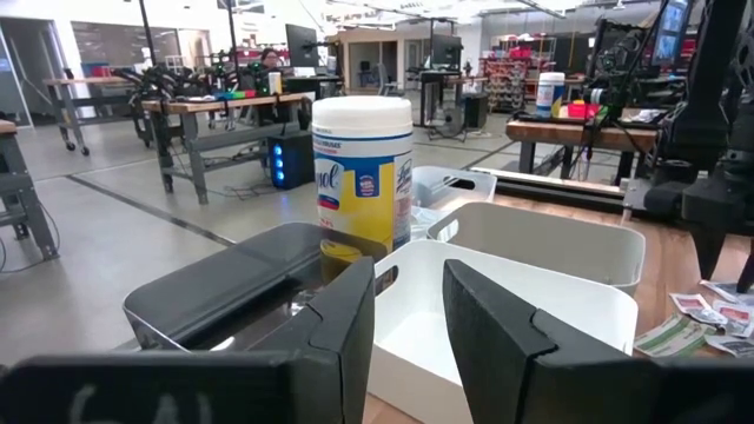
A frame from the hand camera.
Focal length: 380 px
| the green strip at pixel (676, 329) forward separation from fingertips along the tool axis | 0.214 m |
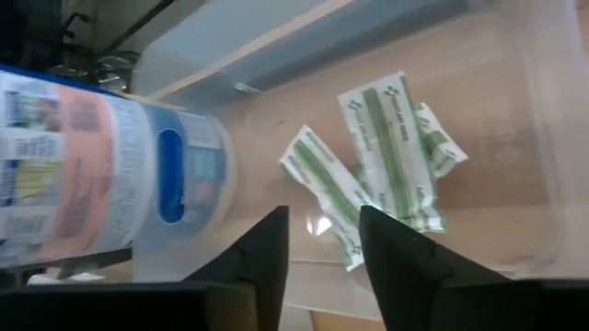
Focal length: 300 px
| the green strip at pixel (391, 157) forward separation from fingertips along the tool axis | 0.047 m |
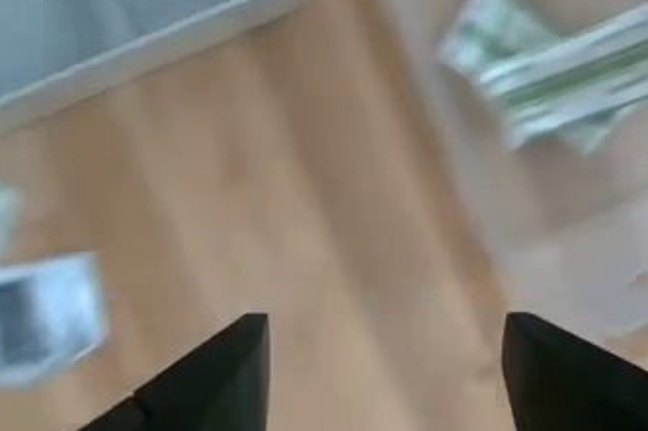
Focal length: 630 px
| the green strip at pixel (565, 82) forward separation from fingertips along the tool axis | 0.158 m |
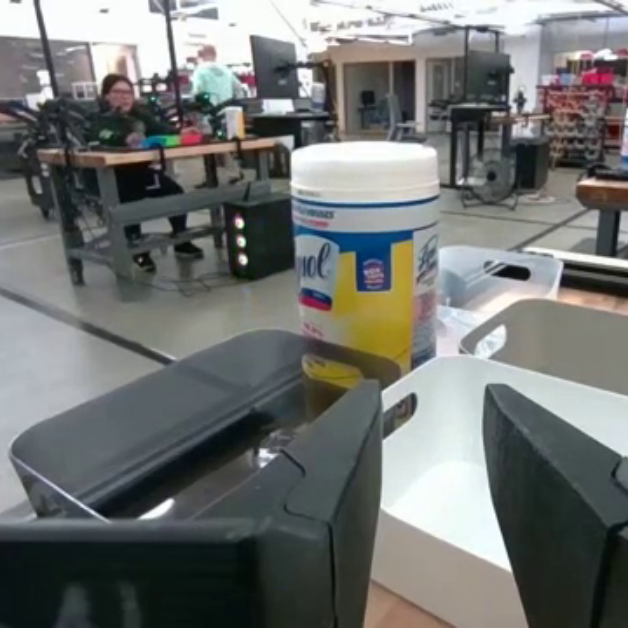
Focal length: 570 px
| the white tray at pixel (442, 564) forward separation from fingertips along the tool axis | 0.112 m |
